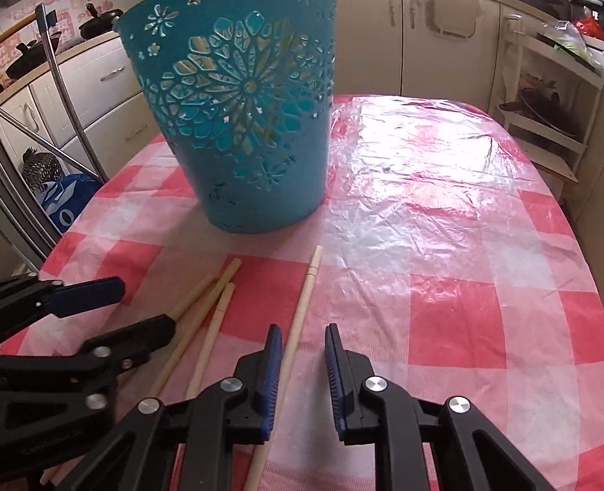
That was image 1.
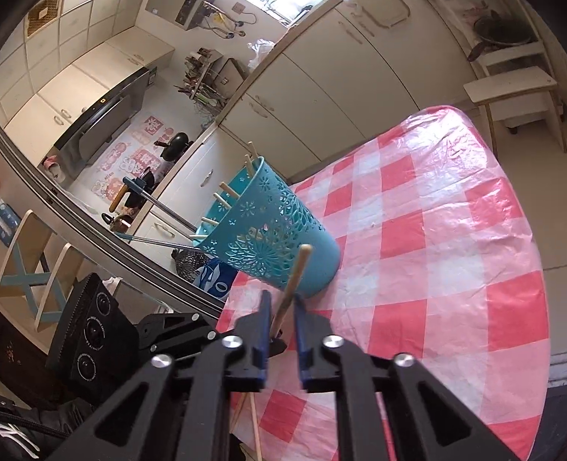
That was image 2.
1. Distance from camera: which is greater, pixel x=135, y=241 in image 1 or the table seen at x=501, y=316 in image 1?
Pixel x=135, y=241 in image 1.
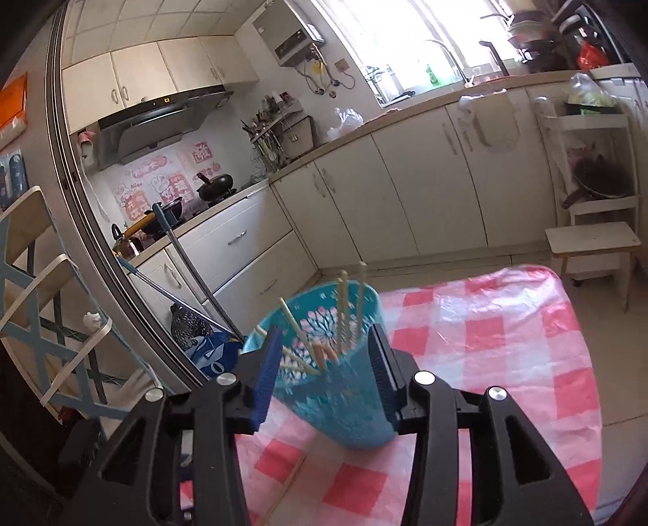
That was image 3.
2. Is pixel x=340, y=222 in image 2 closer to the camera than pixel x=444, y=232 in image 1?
No.
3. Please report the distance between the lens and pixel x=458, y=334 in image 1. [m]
0.118m.
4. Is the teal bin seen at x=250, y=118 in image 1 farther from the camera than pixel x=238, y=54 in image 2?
No.
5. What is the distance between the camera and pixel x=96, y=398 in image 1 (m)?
0.059m.
